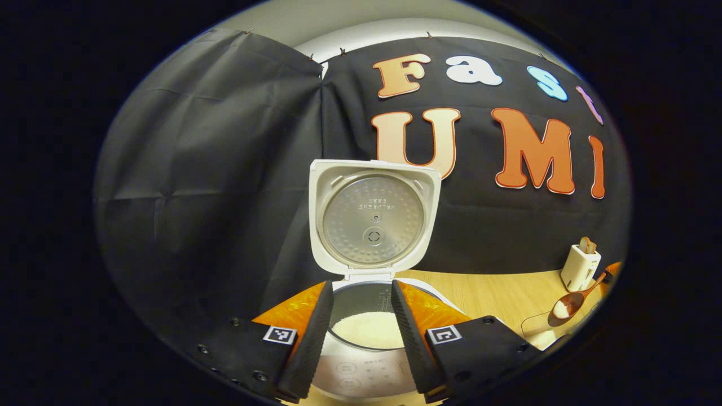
- closest between pixel (370, 260) and pixel (487, 128): pixel (370, 260)
- depth offset pixel (230, 108) relative to pixel (343, 320): 15.0 centimetres
- closer to camera (pixel (442, 184) vs the open rice cooker at (369, 282)): the open rice cooker at (369, 282)
- measured distance pixel (330, 239) to the open rice cooker at (369, 282): 11.9 centimetres
- distance between pixel (370, 260) and pixel (442, 184): 38.3 centimetres
- estimated depth of pixel (330, 239): 33.0 centimetres
- measured depth of pixel (403, 318): 9.5 centimetres
